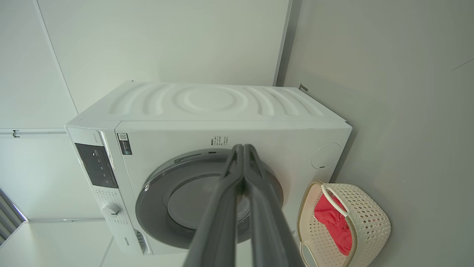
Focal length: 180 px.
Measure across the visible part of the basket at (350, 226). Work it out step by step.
Physical size: about 25.5 cm
Edge pixels: (297, 221), (390, 231)
Apparent size = sqrt((390 - 297)^2 + (231 - 221)^2) = 94 px
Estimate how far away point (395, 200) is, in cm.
41.0
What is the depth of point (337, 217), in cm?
49.6
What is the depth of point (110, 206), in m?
0.570
